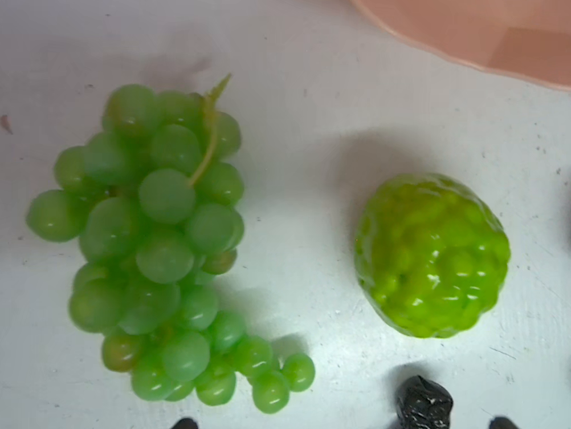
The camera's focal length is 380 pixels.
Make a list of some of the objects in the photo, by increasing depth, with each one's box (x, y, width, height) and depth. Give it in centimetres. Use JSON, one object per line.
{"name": "green grape bunch", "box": [26, 76, 289, 338], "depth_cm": 13.1}
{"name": "green bumpy fruit", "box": [355, 173, 155, 165], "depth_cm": 15.7}

